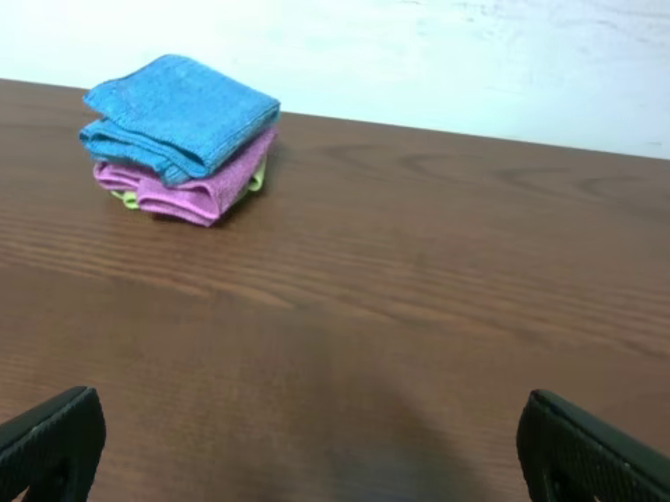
Depth-wise, along the approach, the purple cloth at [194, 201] lies in front of the fingers by 27.4 centimeters.
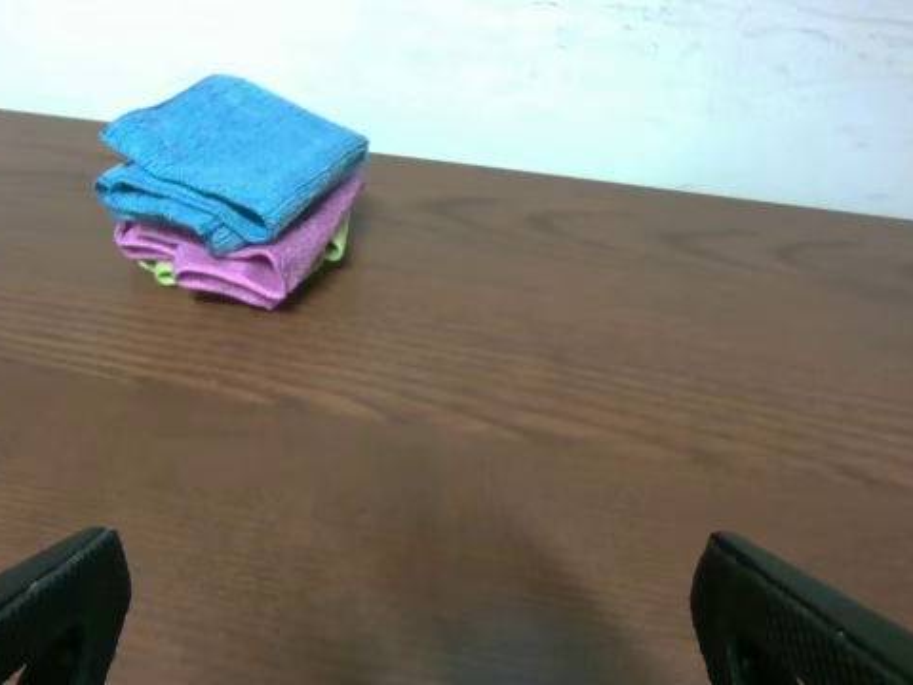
Depth-wise, along the approach, the purple cloth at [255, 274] lies in front of the fingers by 27.3 centimeters.
